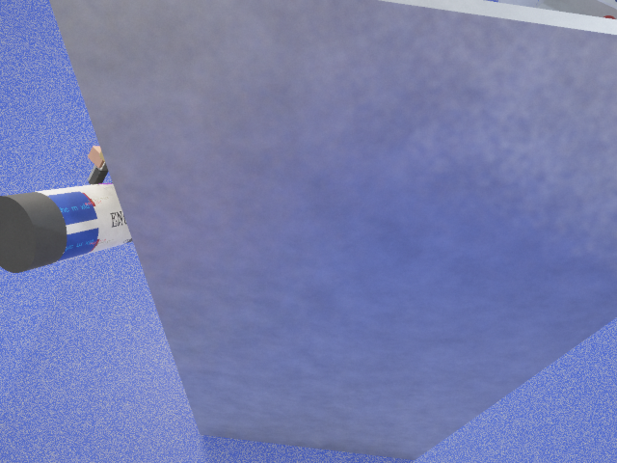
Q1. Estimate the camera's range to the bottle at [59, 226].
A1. 55.9 cm.

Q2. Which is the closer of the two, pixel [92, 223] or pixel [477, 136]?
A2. Pixel [477, 136].

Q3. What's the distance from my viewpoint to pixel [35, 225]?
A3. 53.2 cm.

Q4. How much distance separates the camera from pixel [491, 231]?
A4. 52.6 cm.

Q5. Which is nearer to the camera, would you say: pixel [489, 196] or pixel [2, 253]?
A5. Pixel [489, 196].

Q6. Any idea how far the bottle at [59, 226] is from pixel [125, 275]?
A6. 121.0 cm.

